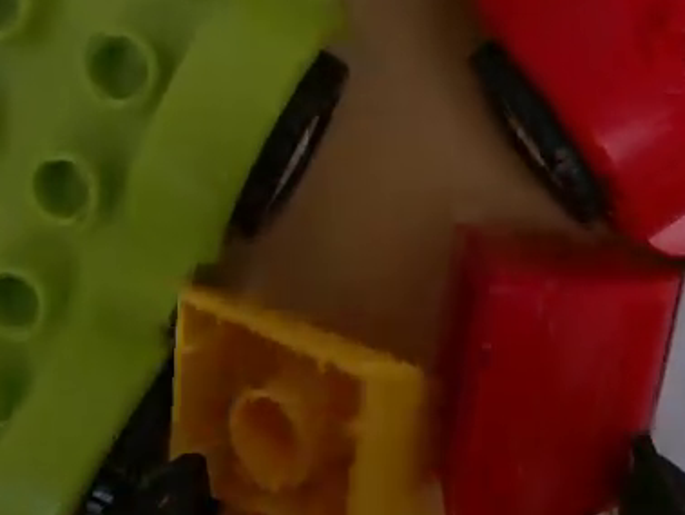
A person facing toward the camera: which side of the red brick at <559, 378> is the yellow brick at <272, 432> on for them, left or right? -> Right
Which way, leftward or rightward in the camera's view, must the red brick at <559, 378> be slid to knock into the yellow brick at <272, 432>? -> Leftward
